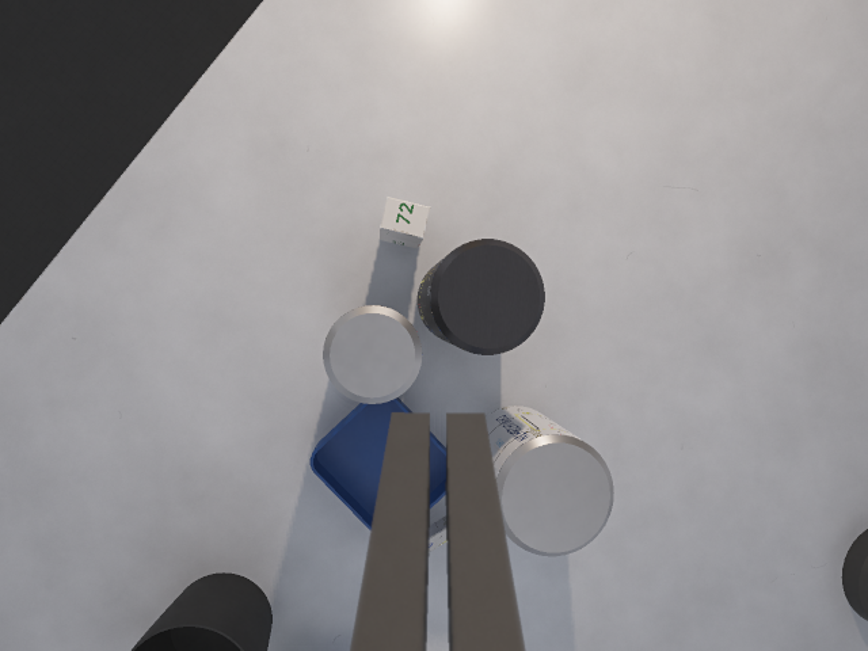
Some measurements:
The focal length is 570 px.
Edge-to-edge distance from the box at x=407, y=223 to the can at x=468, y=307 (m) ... 0.02 m
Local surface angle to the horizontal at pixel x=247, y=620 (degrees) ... 86°
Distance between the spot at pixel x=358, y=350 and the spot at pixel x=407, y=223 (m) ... 0.11 m
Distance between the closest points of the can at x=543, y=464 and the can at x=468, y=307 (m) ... 0.06 m
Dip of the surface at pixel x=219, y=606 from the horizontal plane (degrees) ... 86°
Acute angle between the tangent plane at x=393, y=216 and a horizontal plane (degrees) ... 0°
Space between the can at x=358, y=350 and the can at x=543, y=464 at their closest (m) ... 0.08 m
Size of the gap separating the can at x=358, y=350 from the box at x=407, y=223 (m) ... 0.05 m
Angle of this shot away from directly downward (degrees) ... 6°
